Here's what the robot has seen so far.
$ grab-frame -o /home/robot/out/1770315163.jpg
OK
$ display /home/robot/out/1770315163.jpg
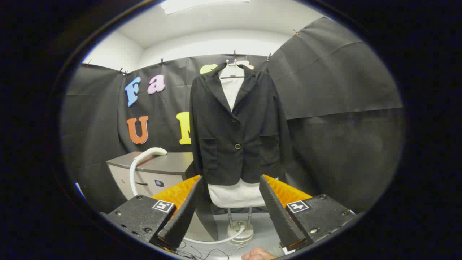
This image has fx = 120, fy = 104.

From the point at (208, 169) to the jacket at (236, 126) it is 24.5 cm.
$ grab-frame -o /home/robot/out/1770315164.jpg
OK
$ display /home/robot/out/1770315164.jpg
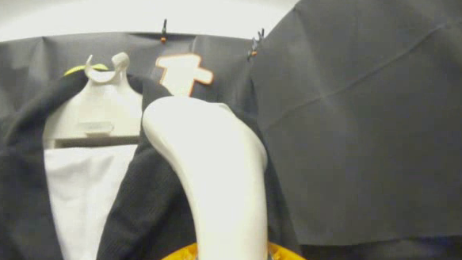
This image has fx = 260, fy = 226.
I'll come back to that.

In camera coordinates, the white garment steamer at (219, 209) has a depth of 11.0 cm.
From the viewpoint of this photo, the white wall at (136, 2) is 87.6 cm away.
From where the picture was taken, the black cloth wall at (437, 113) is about 30.8 cm away.
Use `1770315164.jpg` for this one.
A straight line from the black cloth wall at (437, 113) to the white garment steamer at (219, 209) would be 39.7 cm long.
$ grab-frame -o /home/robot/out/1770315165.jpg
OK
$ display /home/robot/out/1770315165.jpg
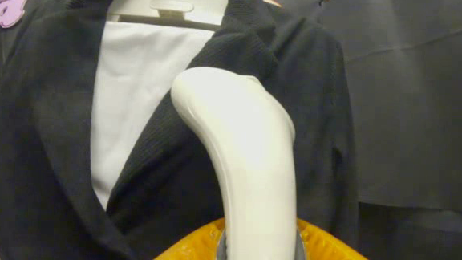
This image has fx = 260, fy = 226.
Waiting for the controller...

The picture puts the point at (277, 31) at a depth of 24.2 cm.
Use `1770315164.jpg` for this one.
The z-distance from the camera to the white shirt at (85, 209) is 22.2 cm.
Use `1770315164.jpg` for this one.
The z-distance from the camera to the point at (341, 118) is 50.9 cm.
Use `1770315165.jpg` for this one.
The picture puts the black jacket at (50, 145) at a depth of 16.4 cm.
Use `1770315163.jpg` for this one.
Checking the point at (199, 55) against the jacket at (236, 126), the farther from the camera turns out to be the point at (199, 55).
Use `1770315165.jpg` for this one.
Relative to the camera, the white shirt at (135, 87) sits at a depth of 21.1 cm.
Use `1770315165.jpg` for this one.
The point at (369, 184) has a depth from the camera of 46.8 cm.
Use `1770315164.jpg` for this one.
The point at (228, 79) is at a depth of 93.9 cm.
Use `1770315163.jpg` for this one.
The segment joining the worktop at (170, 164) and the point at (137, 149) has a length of 83.0 cm.
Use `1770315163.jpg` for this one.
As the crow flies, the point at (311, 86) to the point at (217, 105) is 57.2 cm.
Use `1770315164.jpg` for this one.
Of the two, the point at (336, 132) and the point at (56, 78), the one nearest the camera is the point at (336, 132).
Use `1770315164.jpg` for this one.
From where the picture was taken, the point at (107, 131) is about 27.0 cm away.
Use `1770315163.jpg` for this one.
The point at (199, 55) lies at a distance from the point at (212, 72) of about 70.4 cm.
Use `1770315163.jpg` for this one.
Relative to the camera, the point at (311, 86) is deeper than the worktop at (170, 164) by 10.5 cm.
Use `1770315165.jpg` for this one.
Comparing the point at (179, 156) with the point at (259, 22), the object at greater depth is the point at (259, 22).
